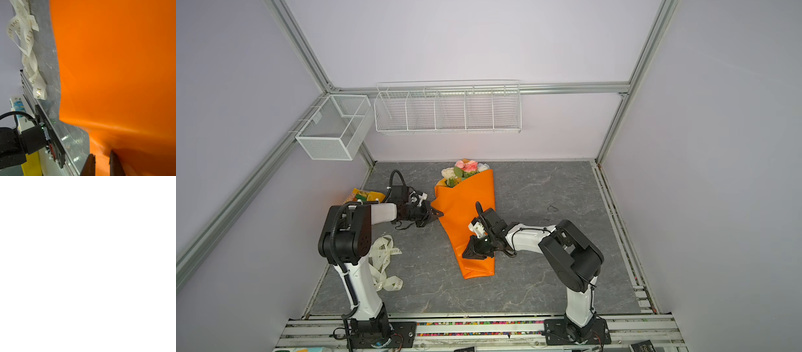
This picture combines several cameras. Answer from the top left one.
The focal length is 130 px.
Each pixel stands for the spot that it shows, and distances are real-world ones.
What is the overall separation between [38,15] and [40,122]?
29.8 centimetres

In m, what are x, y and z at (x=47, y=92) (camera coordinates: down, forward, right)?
(0.010, 0.315, -0.095)

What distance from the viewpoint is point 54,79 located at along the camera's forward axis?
25.3 centimetres

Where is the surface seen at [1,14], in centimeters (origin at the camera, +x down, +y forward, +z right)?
(-23.5, 46.9, -29.0)

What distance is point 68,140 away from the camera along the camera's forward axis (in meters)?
0.267

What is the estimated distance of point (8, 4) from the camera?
46.5 cm

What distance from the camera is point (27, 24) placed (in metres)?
0.288

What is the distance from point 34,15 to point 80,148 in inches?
9.84

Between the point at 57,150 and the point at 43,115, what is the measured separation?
0.113 meters

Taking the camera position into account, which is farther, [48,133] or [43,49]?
[48,133]

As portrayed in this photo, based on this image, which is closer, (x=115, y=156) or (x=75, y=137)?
(x=115, y=156)

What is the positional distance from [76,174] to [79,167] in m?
0.043

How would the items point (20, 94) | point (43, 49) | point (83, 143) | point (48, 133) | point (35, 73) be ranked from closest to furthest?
1. point (83, 143)
2. point (43, 49)
3. point (35, 73)
4. point (48, 133)
5. point (20, 94)

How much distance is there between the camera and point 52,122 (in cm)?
33.8

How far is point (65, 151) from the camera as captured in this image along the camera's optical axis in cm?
30.9

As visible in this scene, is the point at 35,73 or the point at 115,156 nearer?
the point at 115,156

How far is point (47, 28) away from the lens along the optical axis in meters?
0.222

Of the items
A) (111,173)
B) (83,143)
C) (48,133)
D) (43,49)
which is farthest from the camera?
(48,133)

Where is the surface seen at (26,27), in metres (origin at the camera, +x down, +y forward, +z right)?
(-0.120, 0.288, -0.130)

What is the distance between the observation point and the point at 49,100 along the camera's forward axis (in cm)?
31.1

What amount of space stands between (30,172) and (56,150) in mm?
539

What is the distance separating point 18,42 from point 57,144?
269 millimetres

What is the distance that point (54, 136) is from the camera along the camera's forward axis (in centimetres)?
34.1
